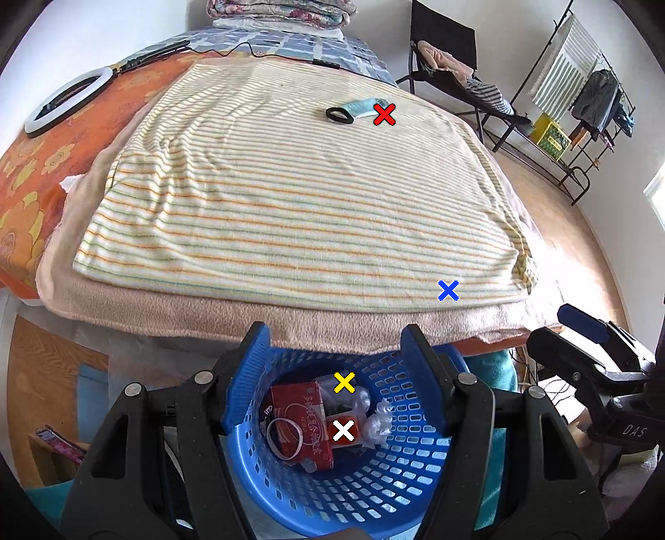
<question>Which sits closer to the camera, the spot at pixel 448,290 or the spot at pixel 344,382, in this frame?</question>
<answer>The spot at pixel 448,290</answer>
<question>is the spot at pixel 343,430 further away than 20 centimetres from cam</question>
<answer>Yes</answer>
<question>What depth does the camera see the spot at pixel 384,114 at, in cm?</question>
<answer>About 35.4 centimetres</answer>
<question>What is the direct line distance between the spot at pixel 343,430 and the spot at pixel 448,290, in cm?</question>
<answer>About 26.6 centimetres</answer>
